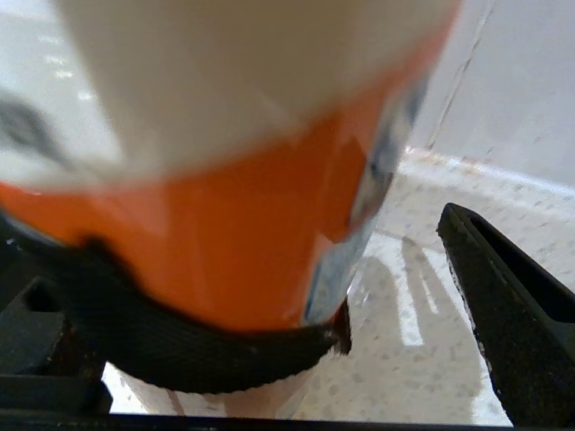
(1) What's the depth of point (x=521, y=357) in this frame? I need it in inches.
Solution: 3.3 in or so.
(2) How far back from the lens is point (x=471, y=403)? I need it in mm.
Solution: It's about 133 mm away.
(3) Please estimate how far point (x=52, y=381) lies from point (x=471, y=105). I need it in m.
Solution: My estimate is 0.184 m.
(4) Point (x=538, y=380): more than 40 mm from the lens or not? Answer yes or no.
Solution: Yes.
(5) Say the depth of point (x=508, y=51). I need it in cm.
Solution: About 16.2 cm.
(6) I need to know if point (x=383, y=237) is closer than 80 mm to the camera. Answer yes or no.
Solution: No.
